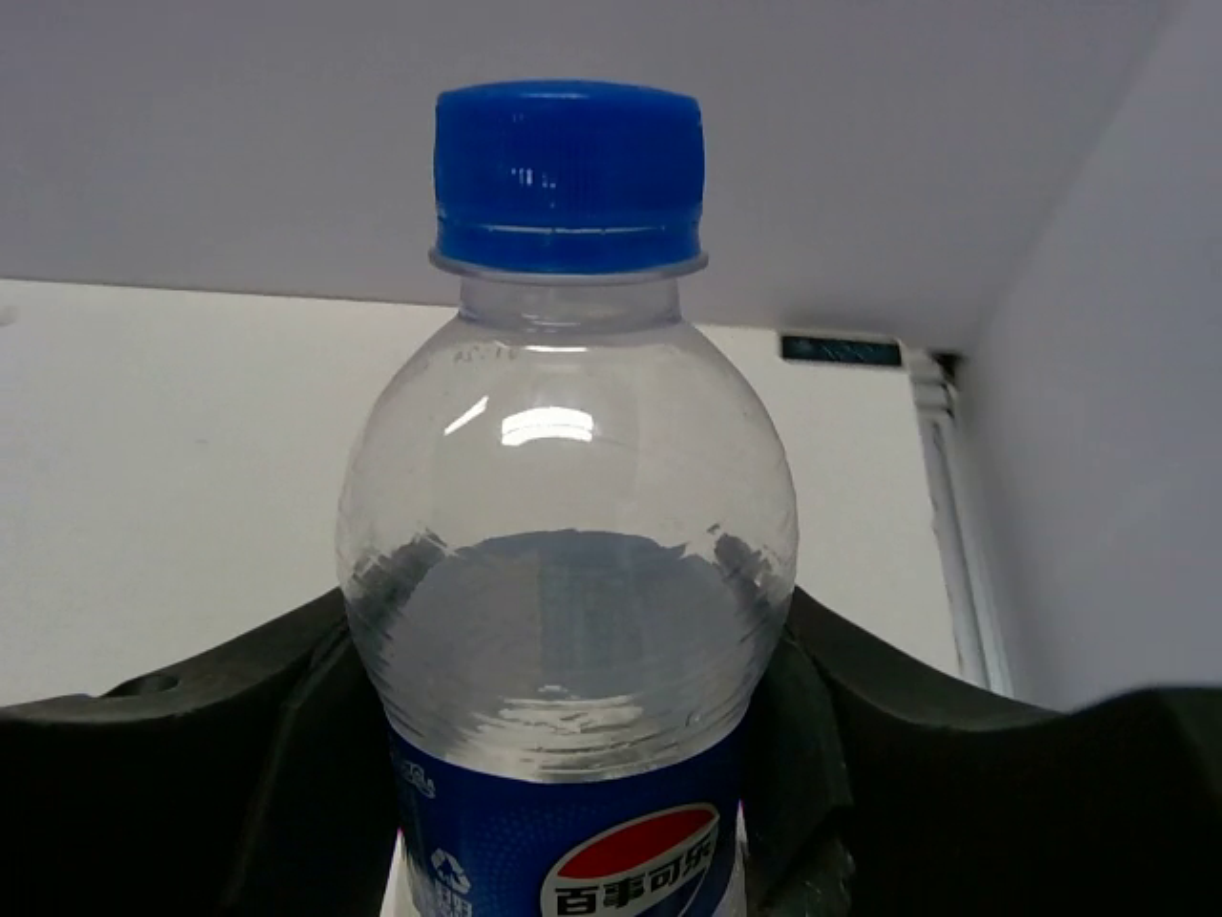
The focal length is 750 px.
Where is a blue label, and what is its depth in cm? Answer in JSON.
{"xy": [499, 845], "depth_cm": 8.6}
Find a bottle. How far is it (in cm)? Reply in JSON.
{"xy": [569, 526], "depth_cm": 8.1}
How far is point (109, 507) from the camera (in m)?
0.579
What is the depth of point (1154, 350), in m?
0.432
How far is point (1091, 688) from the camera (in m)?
0.464
